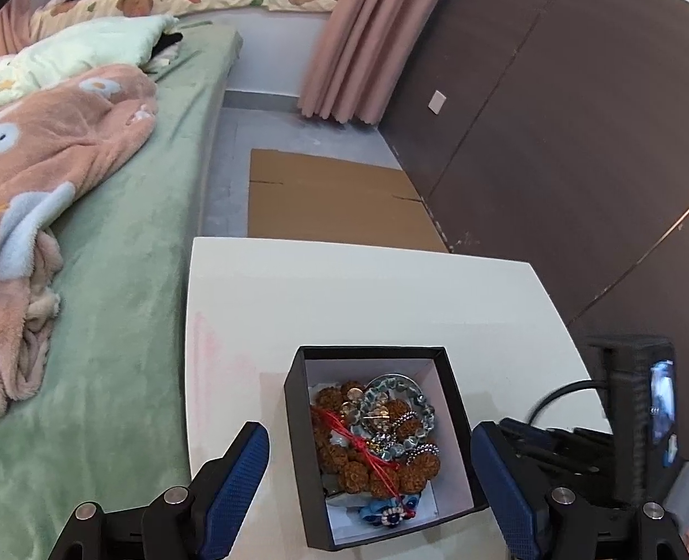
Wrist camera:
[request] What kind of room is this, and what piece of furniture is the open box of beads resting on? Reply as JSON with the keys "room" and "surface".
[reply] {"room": "bedroom", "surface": "table"}
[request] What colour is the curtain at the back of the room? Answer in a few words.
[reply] Dusty pink
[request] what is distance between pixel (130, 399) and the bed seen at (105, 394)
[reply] approximately 2.1 cm
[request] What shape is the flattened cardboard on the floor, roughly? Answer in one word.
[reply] Rectangular
